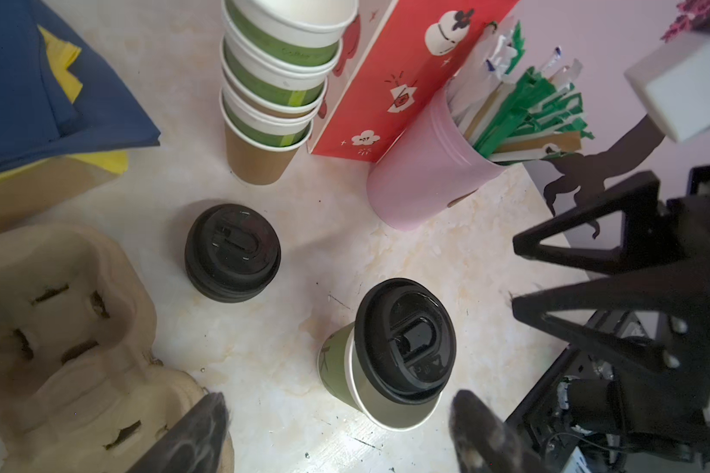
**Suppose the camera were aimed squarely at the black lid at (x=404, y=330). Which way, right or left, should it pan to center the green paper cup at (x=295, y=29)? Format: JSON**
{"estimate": "left"}

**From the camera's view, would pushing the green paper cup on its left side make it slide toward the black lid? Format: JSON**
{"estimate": "yes"}

